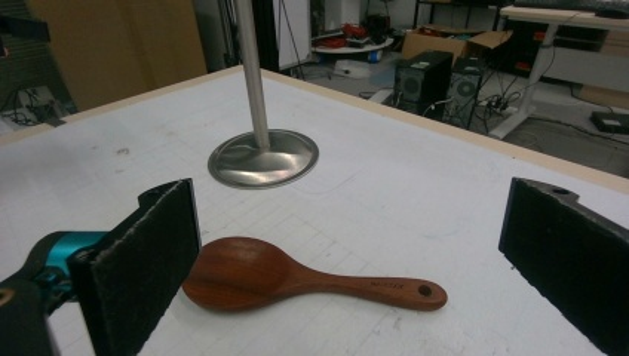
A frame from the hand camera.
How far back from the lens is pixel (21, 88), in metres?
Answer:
2.052 metres.
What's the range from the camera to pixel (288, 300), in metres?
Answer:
0.258 metres.
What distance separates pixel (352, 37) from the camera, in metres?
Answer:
2.865 metres.
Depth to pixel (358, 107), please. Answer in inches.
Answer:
21.9 inches.
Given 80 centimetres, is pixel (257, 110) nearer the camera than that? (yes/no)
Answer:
Yes.
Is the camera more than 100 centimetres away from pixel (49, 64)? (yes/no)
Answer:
Yes.
